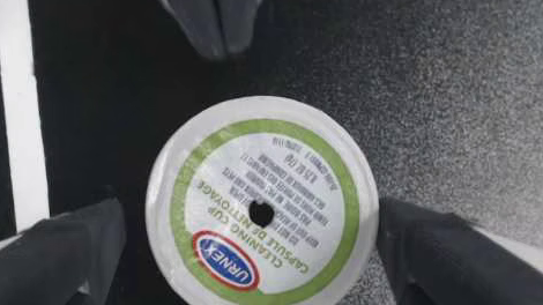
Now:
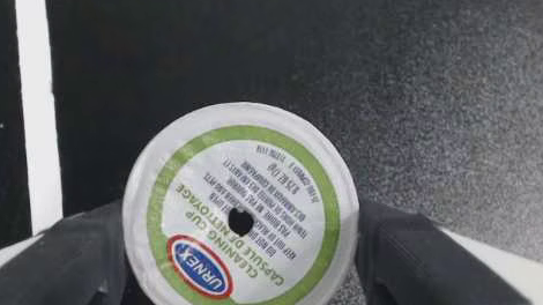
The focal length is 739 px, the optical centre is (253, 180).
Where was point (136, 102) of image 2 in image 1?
[126, 83]
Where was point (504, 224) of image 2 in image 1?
[529, 209]
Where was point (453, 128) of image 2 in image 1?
[472, 105]
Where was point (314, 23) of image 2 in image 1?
out of view
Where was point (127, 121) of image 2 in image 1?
[116, 105]
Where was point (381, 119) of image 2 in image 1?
[393, 96]
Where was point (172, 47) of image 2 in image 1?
[164, 23]
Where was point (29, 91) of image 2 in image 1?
[8, 74]
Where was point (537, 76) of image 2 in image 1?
out of view
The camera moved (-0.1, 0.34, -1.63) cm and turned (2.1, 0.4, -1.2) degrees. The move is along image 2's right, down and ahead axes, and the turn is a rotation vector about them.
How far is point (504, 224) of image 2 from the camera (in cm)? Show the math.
Same point in image 1: (529, 209)
Lens distortion: small
Without the rotation = (529, 209) rotated by (-2.1, -0.4, 1.2) degrees = (523, 242)
Disparity in x = 523 - 504 = 19 px
Pixels from centre = 523 - 253 = 270 px
Depth = (focal length · move right - pixels from centre · move ahead) / disparity = (739 · (-0.1) - 270 · (-1.63)) / 19 = (-73.9 - (-440.1)) / 19 = 366.2 / 19 = 19.3 cm
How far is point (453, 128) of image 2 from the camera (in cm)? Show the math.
Same point in image 1: (472, 105)
Lens distortion: small
Without the rotation = (472, 105) rotated by (-2.1, -0.4, 1.2) degrees = (467, 137)
Disparity in x = 467 - 453 = 14 px
Pixels from centre = 467 - 253 = 214 px
Depth = (focal length · move right - pixels from centre · move ahead) / disparity = (739 · (-0.1) - 214 · (-1.63)) / 14 = (-73.9 - (-348.82)) / 14 = 274.92 / 14 = 19.6 cm
